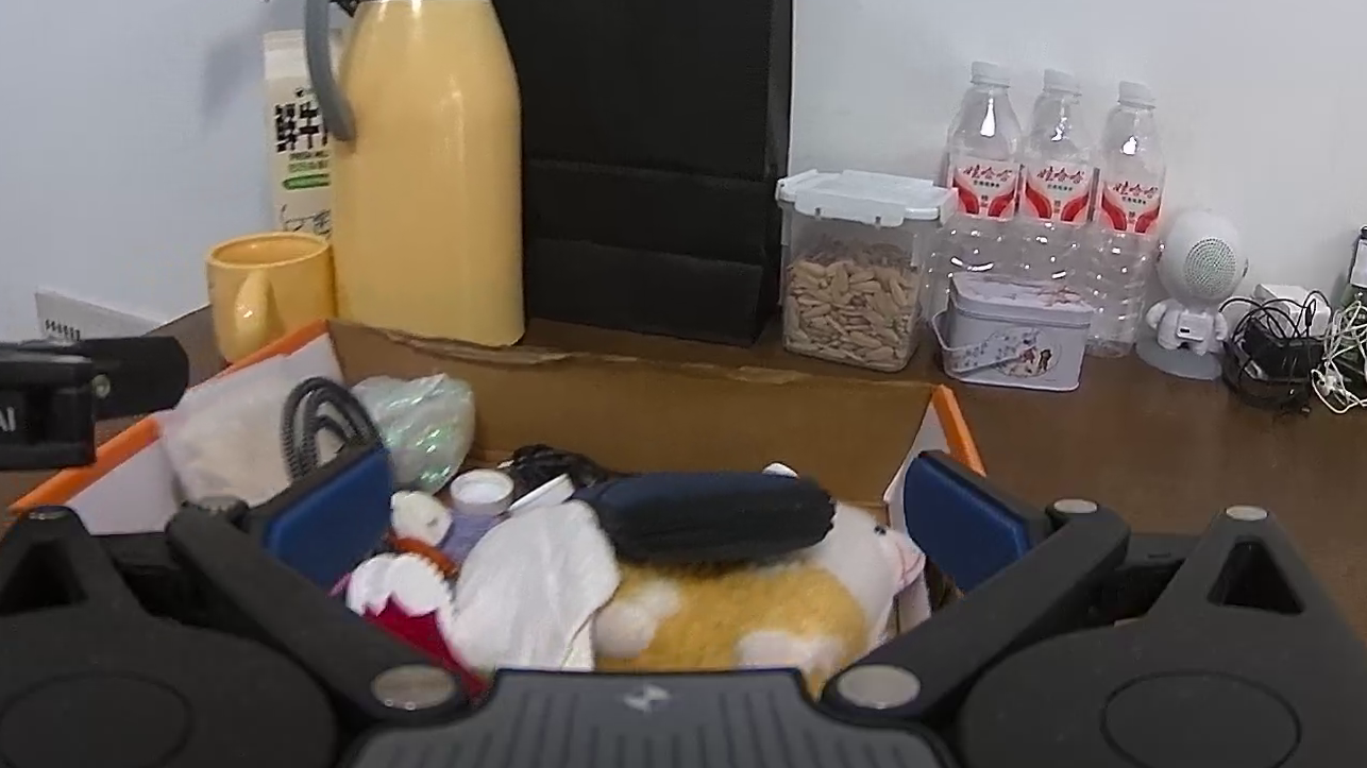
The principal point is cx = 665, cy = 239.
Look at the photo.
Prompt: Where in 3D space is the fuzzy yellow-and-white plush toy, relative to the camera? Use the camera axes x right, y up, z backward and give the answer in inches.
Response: (1.3, -4.0, -9.1)

